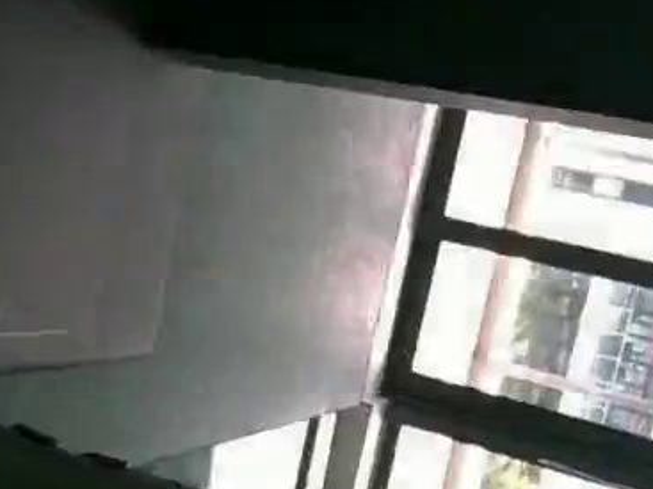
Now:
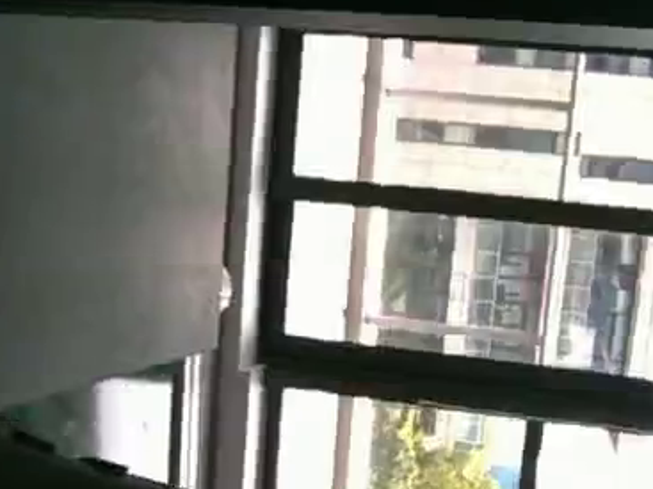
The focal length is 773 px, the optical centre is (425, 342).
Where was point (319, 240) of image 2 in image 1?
[458, 282]
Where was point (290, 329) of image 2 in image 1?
[417, 367]
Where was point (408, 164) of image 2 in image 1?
[555, 214]
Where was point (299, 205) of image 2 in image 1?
[444, 246]
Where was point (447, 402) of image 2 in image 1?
[559, 463]
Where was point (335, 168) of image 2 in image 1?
[484, 211]
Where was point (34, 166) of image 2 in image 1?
[222, 222]
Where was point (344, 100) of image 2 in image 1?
[503, 145]
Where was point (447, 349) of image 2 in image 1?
[565, 406]
